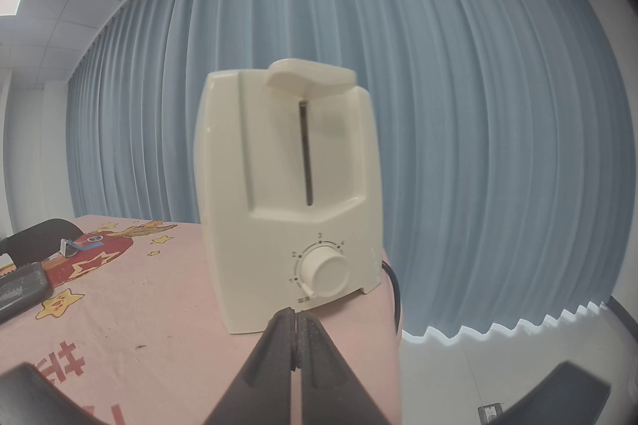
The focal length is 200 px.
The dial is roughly 3.1 centimetres across.
